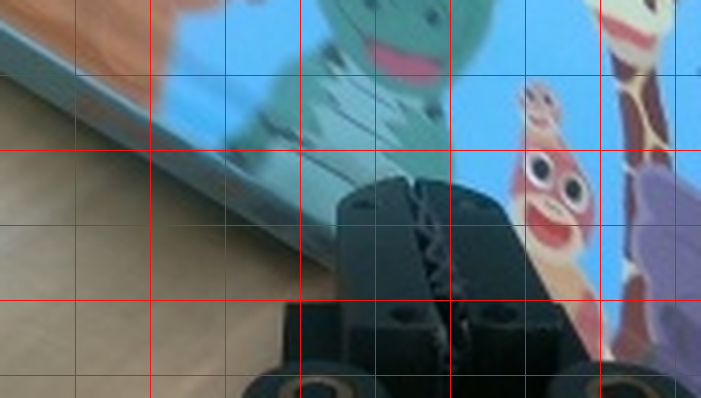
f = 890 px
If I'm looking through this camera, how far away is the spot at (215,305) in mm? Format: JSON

{"estimate_mm": 123}

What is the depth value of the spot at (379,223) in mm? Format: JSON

{"estimate_mm": 97}

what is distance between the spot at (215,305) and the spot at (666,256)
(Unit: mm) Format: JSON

{"estimate_mm": 71}

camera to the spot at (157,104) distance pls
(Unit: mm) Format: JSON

{"estimate_mm": 113}

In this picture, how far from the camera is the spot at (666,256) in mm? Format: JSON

{"estimate_mm": 142}

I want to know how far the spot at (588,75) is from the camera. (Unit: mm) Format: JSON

{"estimate_mm": 143}

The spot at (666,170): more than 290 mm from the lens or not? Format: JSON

{"estimate": false}

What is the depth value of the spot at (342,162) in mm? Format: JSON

{"estimate_mm": 109}

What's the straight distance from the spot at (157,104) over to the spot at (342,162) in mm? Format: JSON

{"estimate_mm": 25}

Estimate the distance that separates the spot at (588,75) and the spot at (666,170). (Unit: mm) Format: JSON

{"estimate_mm": 21}

